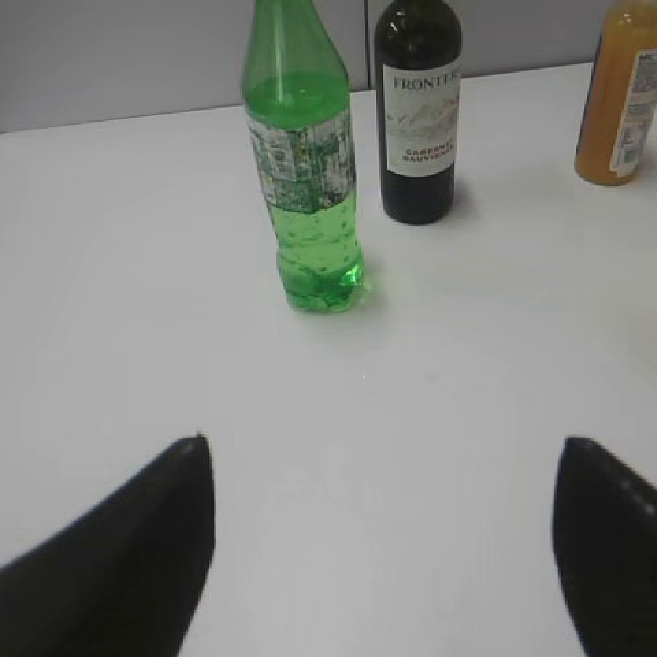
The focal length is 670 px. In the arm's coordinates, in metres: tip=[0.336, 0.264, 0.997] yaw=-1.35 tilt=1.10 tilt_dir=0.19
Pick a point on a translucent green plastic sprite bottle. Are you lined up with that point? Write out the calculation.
Translucent green plastic sprite bottle: at (300, 164)
Where the gripper would land if lowered vertically: below the picture
Gap right in the picture: about -0.038 m
Gap up in the picture: about 0.269 m
Picture right, in the arm's axes = (cos(yaw), sin(yaw)) = (cos(-1.35), sin(-1.35)) = (0.219, -0.976)
Picture up, in the arm's axes = (-sin(yaw), cos(yaw)) = (0.976, 0.219)
Move = gap right * picture right + gap up * picture up = -0.038 * (0.219, -0.976) + 0.269 * (0.976, 0.219) = (0.254, 0.096) m
Target = tip + move = (0.336, 0.264) + (0.254, 0.096) = (0.590, 0.360) m
Length of the move = sqrt(0.254^2 + 0.096^2) = 0.272 m
Lined up (within 0.02 m)? 0.272 >= 0.02, so no
